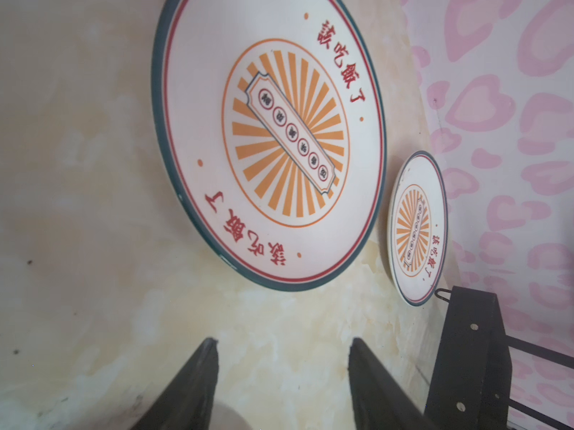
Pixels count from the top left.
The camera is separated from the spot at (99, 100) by 4.2 in.
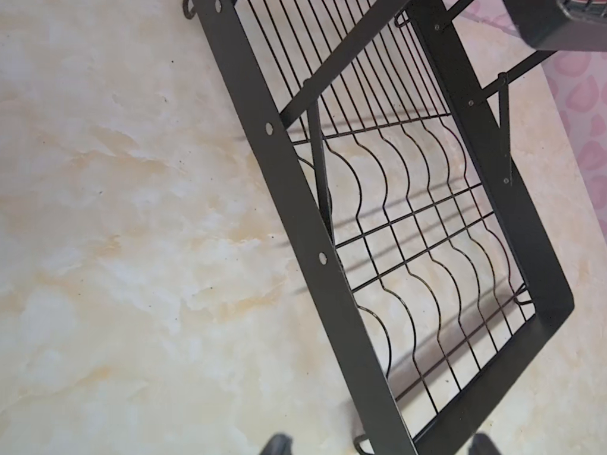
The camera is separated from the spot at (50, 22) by 12.3 in.
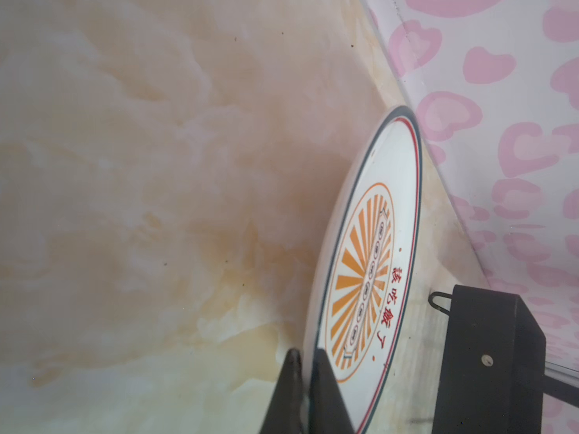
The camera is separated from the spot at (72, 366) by 3.6 in.
